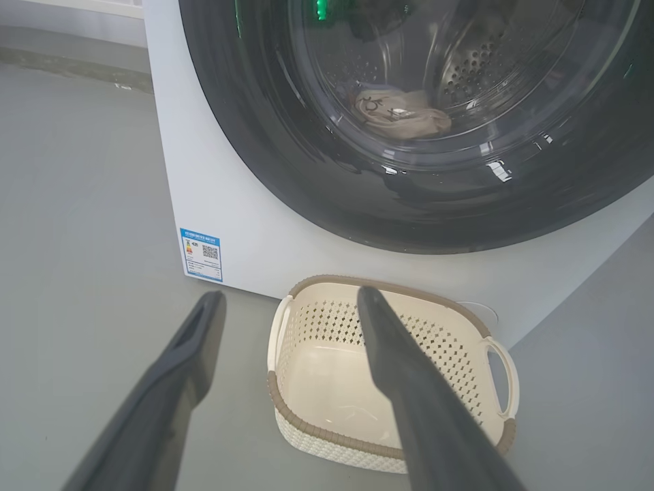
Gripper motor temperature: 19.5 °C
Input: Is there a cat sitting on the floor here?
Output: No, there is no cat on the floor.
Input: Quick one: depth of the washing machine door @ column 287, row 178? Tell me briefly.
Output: I'd estimate 0.374 m.
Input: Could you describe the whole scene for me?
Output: A white washing machine with a dark round door stands on a grey floor, and a light-coloured cloth is visible inside its drum. An empty cream basket with a brownish rim sits in front of it. Two dark gripper fingers reach in from the bottom of the view.
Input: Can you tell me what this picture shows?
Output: It shows a robot gripper above an empty cream laundry basket in front of a white front-loading washing machine.
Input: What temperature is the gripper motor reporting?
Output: 19.5 °C
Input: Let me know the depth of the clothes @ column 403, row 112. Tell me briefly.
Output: Estimated at 0.415 m.
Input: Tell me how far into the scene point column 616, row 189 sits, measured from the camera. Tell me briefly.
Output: 0.318 m, roughly.
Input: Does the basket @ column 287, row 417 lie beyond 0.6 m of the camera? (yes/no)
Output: no
